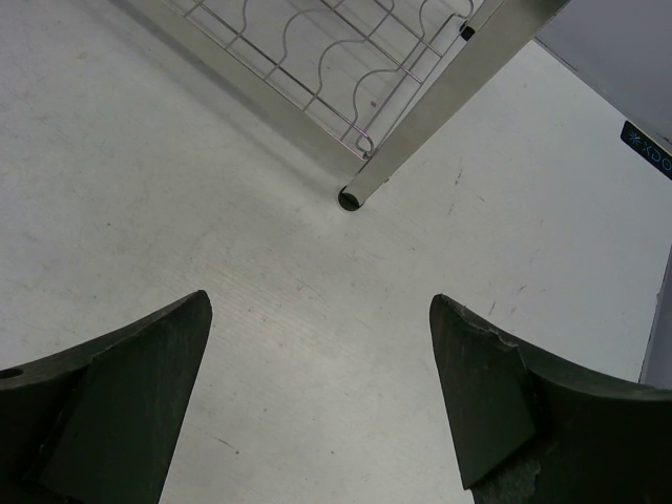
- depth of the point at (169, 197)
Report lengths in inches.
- 12.9 in.
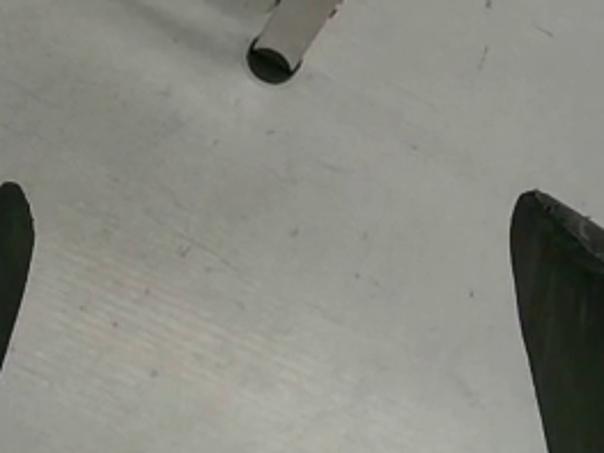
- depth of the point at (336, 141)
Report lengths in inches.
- 15.6 in.
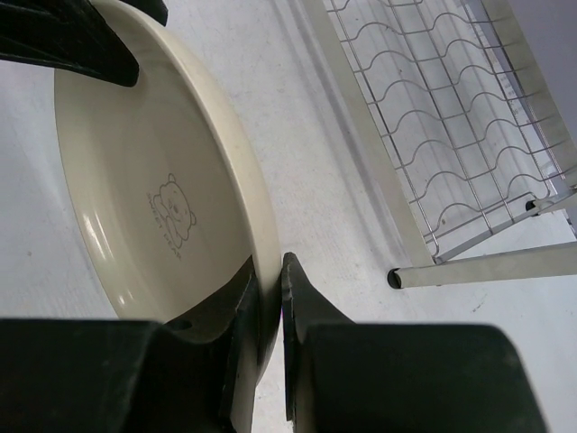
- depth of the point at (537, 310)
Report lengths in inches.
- 18.2 in.
